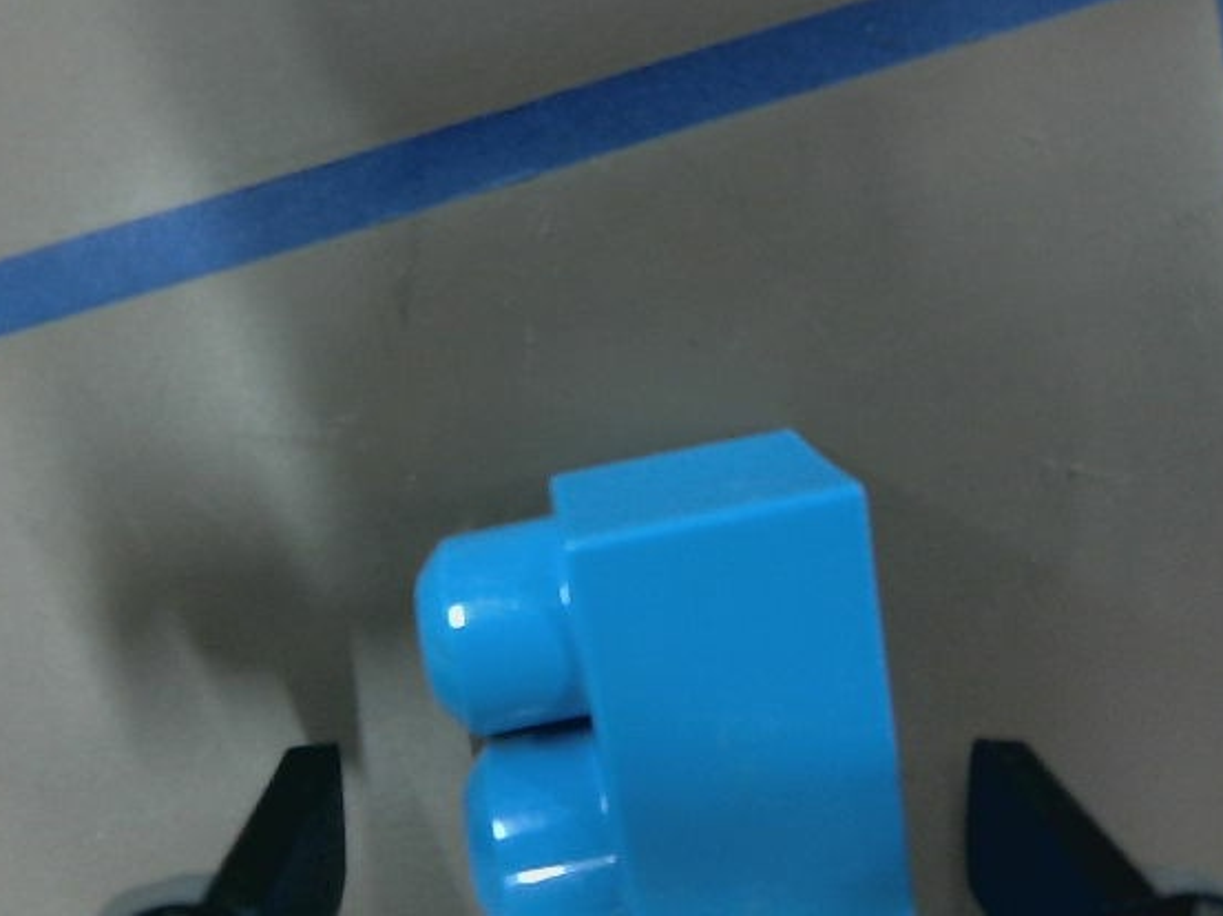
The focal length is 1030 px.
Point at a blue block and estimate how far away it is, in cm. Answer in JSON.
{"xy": [660, 649], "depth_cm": 12.8}
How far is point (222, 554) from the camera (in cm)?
15.2
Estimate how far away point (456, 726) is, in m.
0.162
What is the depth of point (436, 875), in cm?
16.6
